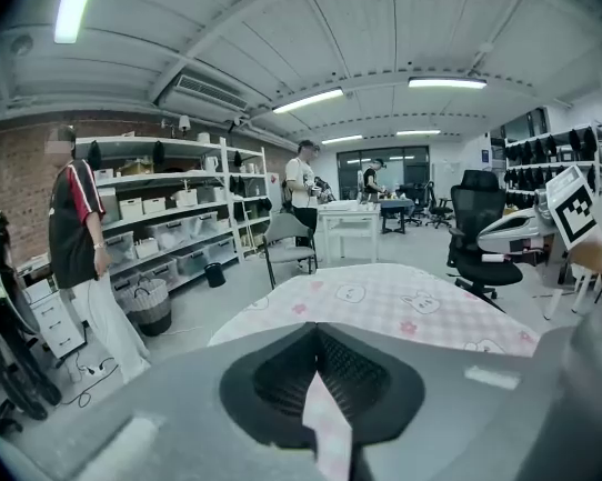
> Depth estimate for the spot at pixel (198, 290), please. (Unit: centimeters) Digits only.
190.2
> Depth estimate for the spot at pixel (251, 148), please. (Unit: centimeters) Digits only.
354.9
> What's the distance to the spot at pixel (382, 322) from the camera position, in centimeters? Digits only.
30.0
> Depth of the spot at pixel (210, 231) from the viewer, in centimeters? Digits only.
219.7
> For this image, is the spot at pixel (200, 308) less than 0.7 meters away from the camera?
no
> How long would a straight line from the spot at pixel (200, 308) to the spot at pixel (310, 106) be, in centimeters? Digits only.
401.2
